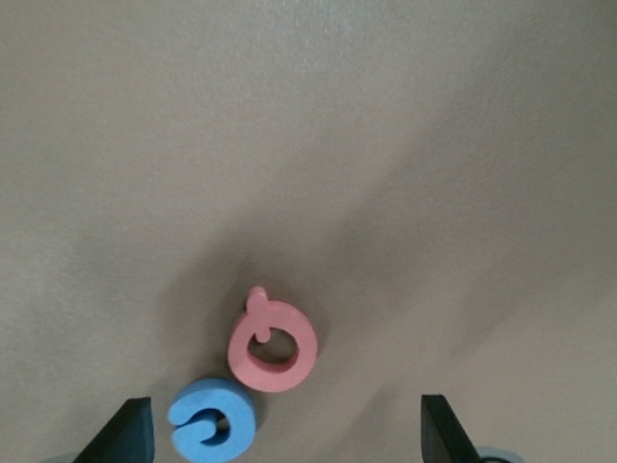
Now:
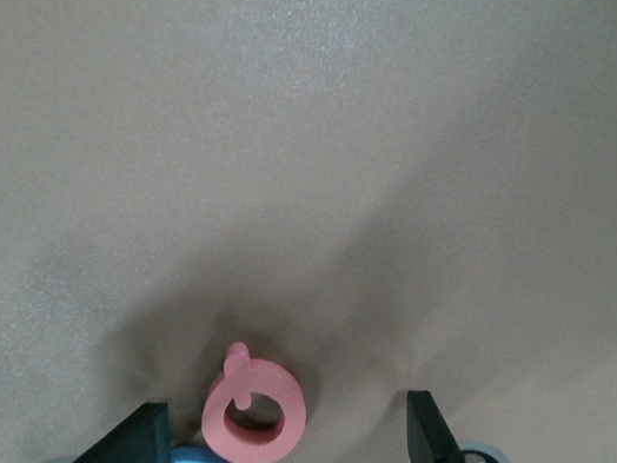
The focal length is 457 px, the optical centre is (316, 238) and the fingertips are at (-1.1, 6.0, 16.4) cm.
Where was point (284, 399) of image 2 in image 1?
[298, 333]
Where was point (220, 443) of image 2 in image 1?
[243, 371]
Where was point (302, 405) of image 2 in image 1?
[313, 339]
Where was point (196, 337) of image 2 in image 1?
[221, 284]
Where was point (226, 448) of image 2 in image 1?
[248, 375]
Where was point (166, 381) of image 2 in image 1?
[196, 323]
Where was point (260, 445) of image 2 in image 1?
[278, 373]
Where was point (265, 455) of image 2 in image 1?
[282, 382]
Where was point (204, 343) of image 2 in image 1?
[228, 287]
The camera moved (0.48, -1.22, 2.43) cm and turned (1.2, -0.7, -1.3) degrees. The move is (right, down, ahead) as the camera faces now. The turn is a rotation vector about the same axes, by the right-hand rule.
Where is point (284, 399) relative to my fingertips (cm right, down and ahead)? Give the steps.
Same point in image 1: (298, 333)
Lens distortion: small
With the camera's turn undone = (298, 333) rotated by (-1.2, 0.7, 1.3) degrees = (301, 343)
Disparity in y = 343 − 399 = -56 px
Pixels from centre = 343 − 238 = 105 px
Depth = (focal length × move down − pixels from centre × move ahead) / disparity = (457 × (-1.22) − 105 × 2.43) / (-56) = (-557.54 − 255.15) / (-56) = -812.69 / (-56) = 14.5 cm
Right of the camera = (x − centre x) × depth / focal length = (284 − 316) × 14.5 / 457 = -1.0 cm
Down from the camera = (y − centre y) × depth / focal length = (399 − 238) × 14.5 / 457 = 5.1 cm
From the fingertips = (right, down, depth) − fingertips = (-1.0, 5.1, 14.5) − (-1.1, 6.0, 16.4) = (0.1, -0.9, -1.9) cm
Would the fingertips close on that exact spot? maybe
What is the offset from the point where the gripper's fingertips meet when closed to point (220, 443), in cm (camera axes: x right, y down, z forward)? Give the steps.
Same point in image 1: (243, 371)
Lens distortion: small
With the camera's turn undone = (243, 371) rotated by (-1.2, 0.7, 1.3) degrees = (245, 380)
Disparity in y = 380 − 443 = -63 px
Pixels from centre = 380 − 238 = 142 px
Depth = (focal length × move down − pixels from centre × move ahead) / disparity = (457 × (-1.22) − 142 × 2.43) / (-63) = (-557.54 − 345.06) / (-63) = -902.6 / (-63) = 14.3 cm
Right of the camera = (x − centre x) × depth / focal length = (220 − 316) × 14.3 / 457 = -3.0 cm
Down from the camera = (y − centre y) × depth / focal length = (443 − 238) × 14.3 / 457 = 6.4 cm
From the fingertips = (right, down, depth) − fingertips = (-3.0, 6.4, 14.3) − (-1.1, 6.0, 16.4) = (-1.9, 0.4, -2.1) cm
Would the fingertips close on that exact spot? yes
